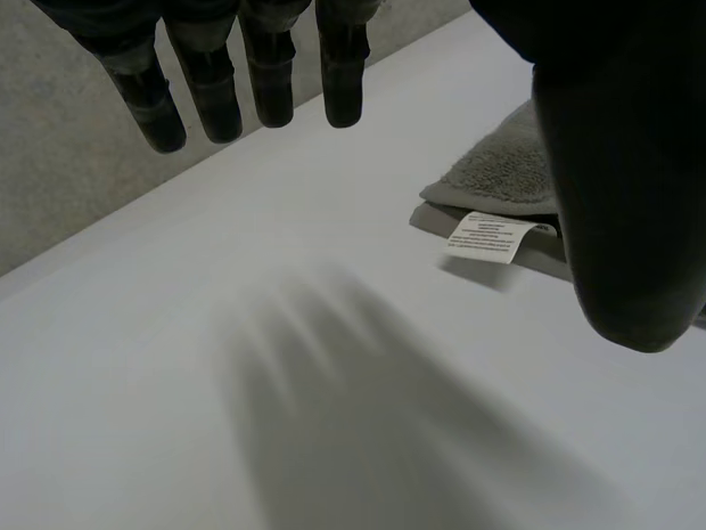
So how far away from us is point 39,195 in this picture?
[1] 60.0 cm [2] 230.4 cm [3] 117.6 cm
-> 1
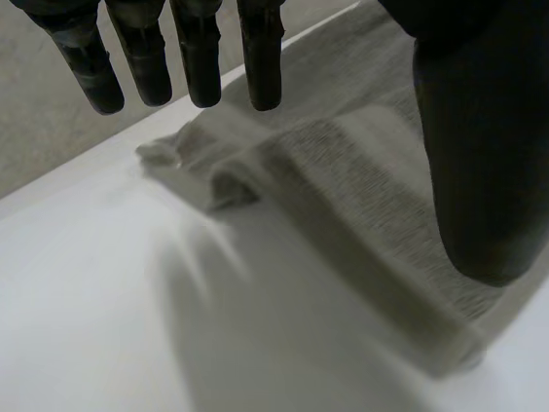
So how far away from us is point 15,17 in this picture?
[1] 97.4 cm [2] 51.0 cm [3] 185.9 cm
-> 2
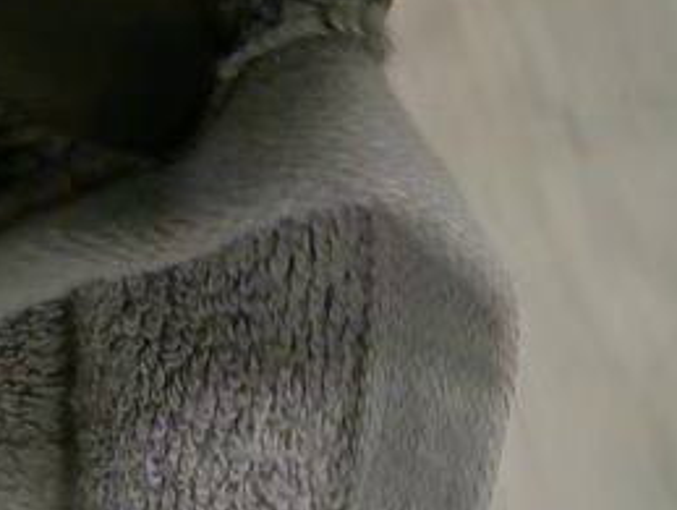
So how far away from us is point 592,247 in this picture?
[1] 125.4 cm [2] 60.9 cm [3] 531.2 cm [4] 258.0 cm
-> 2
